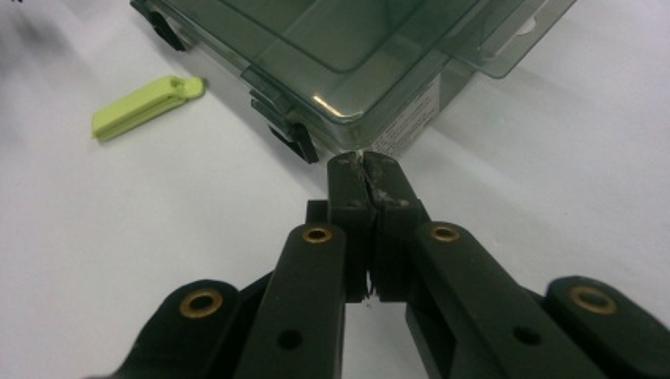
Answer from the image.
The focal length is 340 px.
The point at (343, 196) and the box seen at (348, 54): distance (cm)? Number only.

5.1

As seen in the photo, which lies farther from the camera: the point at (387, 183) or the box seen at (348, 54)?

box seen at (348, 54)

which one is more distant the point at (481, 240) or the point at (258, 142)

point at (258, 142)

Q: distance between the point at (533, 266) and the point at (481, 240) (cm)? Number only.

1.7

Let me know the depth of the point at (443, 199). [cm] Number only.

12.8

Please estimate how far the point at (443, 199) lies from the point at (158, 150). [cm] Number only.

14.1

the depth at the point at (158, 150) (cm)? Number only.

17.5

